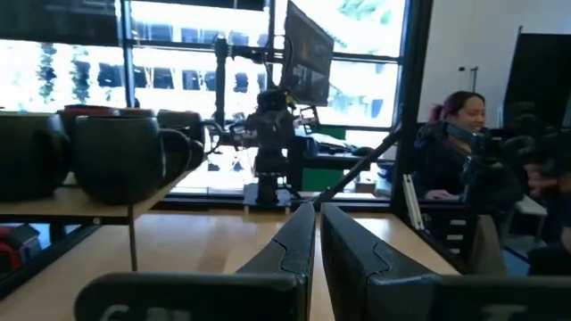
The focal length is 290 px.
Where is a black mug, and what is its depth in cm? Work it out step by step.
Location: (121, 164)
Edge pixels: (132, 117), (132, 202)
Apparent span = 202 − 117 = 85 px
True span ≈ 10.3 cm
Distance = focal length × true span / apparent span = 290 × 10.3 / 85 = 35.1 cm
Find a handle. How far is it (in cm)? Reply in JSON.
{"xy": [173, 135], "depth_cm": 39.6}
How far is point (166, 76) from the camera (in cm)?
339.9
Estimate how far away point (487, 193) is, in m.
0.826
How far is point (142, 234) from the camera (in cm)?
60.6
